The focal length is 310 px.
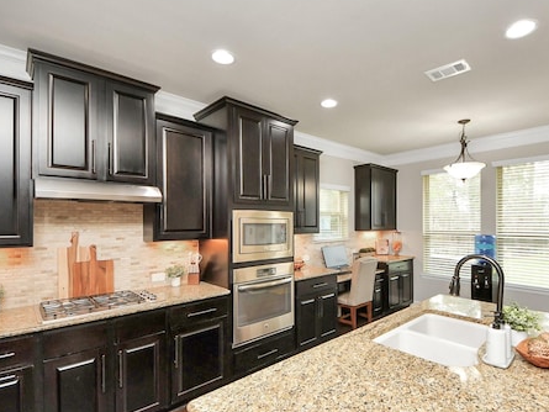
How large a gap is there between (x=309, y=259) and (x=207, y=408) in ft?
11.7

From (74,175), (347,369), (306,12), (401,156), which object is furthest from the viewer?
(401,156)

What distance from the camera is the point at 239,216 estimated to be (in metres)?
2.90

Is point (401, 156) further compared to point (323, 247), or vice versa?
point (401, 156)

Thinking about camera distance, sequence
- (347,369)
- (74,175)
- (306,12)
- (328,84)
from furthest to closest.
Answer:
(328,84), (74,175), (306,12), (347,369)

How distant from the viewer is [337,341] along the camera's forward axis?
5.02 ft

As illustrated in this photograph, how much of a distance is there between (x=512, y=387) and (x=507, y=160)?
4.24 meters

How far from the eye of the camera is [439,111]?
136 inches

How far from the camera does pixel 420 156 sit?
17.4ft

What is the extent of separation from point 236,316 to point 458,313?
1.81 m

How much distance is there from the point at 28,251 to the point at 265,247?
1.84 meters

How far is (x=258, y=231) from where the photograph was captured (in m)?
3.03

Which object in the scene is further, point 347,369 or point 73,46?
point 73,46

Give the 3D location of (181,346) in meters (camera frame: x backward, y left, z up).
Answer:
(-2.49, 0.72, -1.13)

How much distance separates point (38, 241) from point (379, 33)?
9.44 ft

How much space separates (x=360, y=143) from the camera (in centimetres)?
493

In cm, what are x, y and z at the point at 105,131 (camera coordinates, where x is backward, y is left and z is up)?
(-248, 124, 54)

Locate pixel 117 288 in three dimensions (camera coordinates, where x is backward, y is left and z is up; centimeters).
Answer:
(-281, 135, -73)

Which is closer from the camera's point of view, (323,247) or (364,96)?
(364,96)

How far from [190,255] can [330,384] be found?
2302 mm

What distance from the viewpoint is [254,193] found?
304cm

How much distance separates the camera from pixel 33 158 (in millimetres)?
2225

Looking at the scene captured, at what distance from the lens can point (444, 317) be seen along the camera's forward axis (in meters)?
1.78
